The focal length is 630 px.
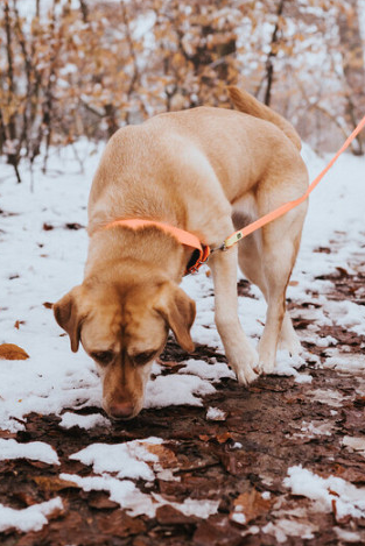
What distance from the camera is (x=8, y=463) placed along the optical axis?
8.06 feet

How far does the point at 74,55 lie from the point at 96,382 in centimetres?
579

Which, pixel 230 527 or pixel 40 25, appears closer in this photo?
pixel 230 527

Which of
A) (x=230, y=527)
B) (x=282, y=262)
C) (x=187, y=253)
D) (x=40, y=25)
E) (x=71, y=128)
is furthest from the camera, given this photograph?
(x=71, y=128)

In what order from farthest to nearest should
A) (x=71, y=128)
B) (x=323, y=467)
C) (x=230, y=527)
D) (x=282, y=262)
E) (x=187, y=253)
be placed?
(x=71, y=128) > (x=282, y=262) > (x=187, y=253) > (x=323, y=467) > (x=230, y=527)

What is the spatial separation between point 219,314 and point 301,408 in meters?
0.63

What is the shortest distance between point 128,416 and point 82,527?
604 millimetres

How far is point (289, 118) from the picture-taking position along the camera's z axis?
58.3ft

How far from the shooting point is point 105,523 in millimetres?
2114

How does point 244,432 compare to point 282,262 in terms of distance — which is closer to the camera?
point 244,432

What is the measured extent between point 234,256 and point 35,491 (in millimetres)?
1522

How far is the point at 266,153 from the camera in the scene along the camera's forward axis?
3839mm

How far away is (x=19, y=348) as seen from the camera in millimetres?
3453

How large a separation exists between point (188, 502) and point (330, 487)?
0.52 m

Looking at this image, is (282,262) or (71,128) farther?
(71,128)

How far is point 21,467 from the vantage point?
2446 mm

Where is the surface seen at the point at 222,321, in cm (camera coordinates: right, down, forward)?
(21, 25, 329)

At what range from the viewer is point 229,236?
3.26 m

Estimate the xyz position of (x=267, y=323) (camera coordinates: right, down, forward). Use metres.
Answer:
(0.49, 0.29, 3.61)

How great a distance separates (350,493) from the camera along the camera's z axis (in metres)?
2.27

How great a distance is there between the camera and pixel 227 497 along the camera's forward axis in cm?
227

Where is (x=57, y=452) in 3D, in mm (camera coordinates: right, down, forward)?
(-488, 706, 2565)

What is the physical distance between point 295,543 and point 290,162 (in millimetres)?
2459
